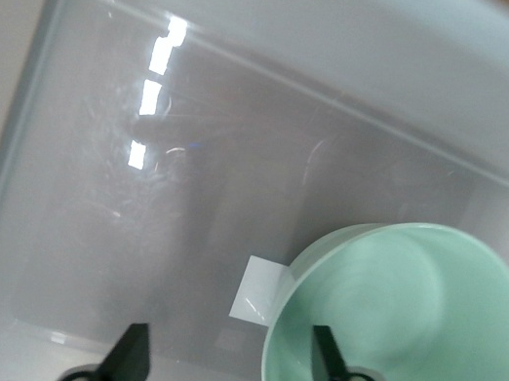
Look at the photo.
The gripper needs to line up with the bowl seen at (427,310); what side-to-side move does that take? If something is missing from the image, reply NOT_FOUND. right 10.7 centimetres
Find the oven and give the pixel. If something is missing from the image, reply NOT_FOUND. NOT_FOUND
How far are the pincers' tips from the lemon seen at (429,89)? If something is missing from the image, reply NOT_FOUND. NOT_FOUND
